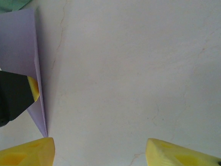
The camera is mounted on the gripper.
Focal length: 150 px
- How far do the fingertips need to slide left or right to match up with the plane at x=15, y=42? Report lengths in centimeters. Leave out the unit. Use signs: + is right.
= -14.8
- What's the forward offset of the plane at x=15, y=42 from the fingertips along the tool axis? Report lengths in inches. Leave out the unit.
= 7.9
